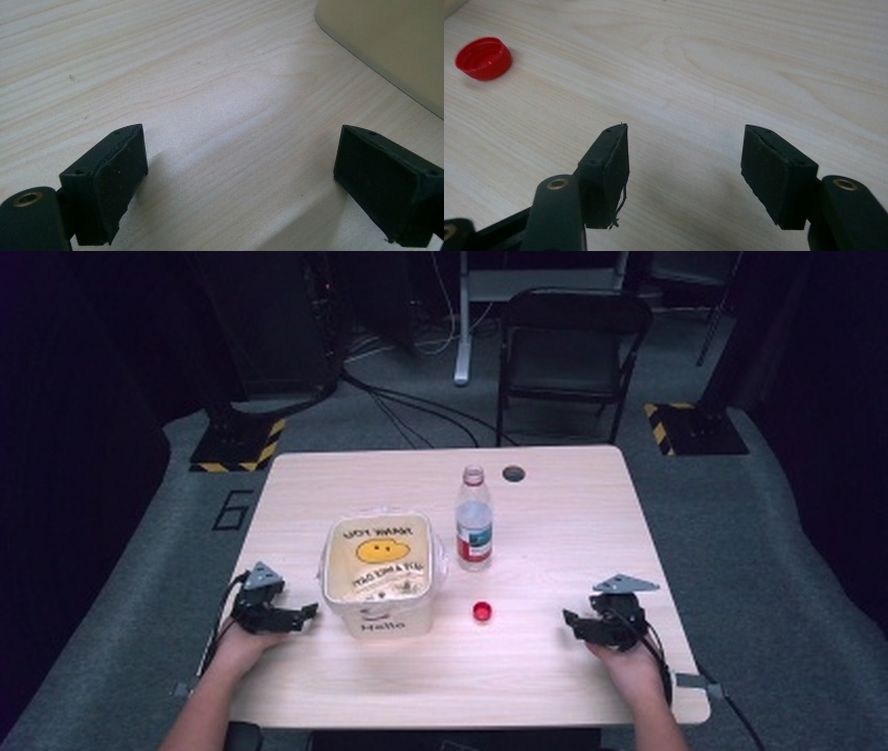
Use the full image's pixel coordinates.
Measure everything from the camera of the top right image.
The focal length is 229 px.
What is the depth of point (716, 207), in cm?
11.2
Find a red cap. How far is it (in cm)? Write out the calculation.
Position in the image: (484, 57)
Edge pixels: (468, 75), (502, 41)
Size in pixels = √((502 − 468)² + (75 − 41)²) = 48 px
Actual size ≈ 3.3 cm
Distance = focal length × actual size ÷ size in pixels = 229 × 3.3 ÷ 48 = 15.7 cm
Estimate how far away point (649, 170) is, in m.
0.12
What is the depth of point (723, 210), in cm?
11.1
